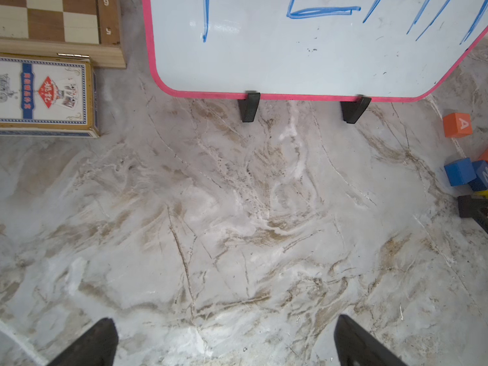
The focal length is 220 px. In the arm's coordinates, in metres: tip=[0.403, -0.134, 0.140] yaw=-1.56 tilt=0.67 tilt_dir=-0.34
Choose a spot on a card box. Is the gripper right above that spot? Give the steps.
Card box: pixel (31, 93)
Spot straight below the gripper: (192, 278)
Offset right in the picture: about -0.137 m
Offset up in the picture: about 0.147 m
Picture right, in the arm's axes = (cos(yaw), sin(yaw)) = (cos(-1.56), sin(-1.56)) = (0.011, -1.000)
Picture up, in the arm's axes = (-sin(yaw), cos(yaw)) = (1.000, 0.011)
Move = offset right * picture right + offset up * picture up = -0.137 * (0.011, -1.000) + 0.147 * (1.000, 0.011) = (0.145, 0.139) m
Target = tip + move = (0.403, -0.134) + (0.145, 0.139) = (0.548, 0.005) m
Distance to move = sqrt(0.145^2 + 0.139^2) = 0.201 m
Lined up (within 0.02 m)? 0.201 >= 0.02, so no
